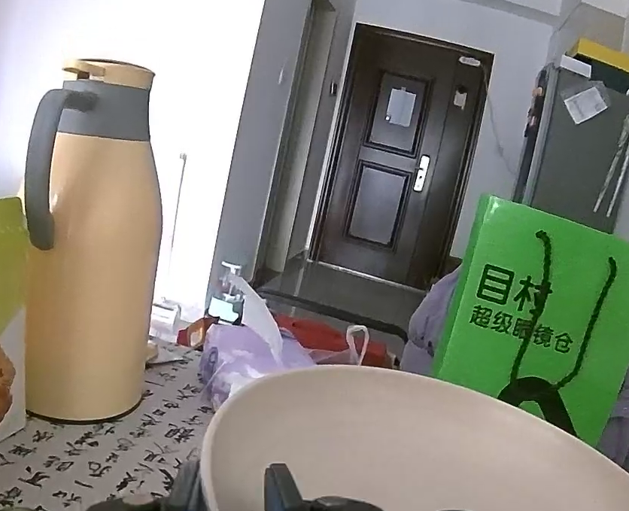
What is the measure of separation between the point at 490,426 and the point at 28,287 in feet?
1.250

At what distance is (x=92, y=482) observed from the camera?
396mm

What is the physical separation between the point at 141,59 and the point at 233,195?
918mm

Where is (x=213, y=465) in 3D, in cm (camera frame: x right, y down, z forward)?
(-2.7, 5.6, 14.2)

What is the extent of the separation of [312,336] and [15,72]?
2727 millimetres

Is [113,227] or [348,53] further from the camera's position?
[348,53]

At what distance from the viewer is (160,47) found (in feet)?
9.206

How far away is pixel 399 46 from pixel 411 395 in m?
5.058

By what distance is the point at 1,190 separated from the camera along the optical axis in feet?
10.365

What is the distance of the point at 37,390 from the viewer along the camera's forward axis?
0.456 metres

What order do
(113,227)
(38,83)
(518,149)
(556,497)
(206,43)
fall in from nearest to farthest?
(556,497)
(113,227)
(206,43)
(38,83)
(518,149)

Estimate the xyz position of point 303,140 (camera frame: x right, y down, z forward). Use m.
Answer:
(-0.072, -0.909, 4.386)

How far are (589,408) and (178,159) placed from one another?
2685mm

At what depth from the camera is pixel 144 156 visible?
0.483 meters

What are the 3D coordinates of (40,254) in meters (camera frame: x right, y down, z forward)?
(-0.226, -0.006, 0.429)

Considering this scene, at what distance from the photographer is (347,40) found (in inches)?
190.94

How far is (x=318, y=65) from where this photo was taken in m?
4.293

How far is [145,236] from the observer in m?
0.489

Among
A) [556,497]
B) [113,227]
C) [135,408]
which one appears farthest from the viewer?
[135,408]

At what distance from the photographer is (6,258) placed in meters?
0.388

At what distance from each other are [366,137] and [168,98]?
2.520 metres

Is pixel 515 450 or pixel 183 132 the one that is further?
pixel 183 132

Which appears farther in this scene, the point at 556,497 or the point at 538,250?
the point at 538,250
